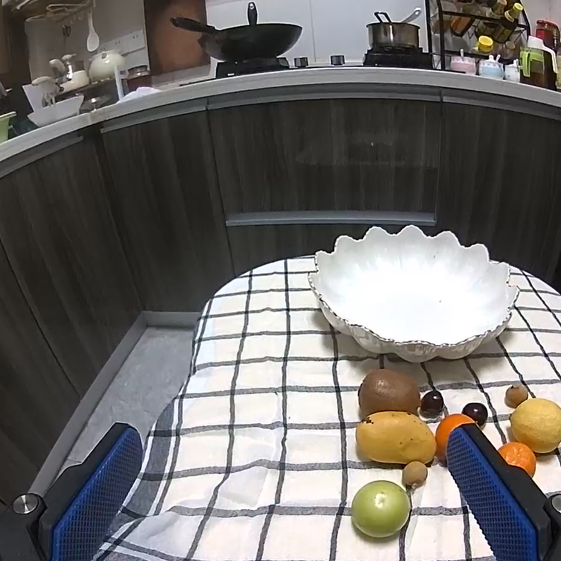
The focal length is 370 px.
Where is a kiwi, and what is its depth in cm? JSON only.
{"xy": [383, 391], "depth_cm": 34.8}
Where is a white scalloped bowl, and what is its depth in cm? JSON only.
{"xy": [414, 295], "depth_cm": 53.7}
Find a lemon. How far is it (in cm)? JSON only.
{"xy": [538, 423], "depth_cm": 28.9}
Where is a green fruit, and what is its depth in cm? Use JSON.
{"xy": [380, 505], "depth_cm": 25.4}
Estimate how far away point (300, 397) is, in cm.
40.8
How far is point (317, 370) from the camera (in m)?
0.440
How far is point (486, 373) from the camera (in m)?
0.407
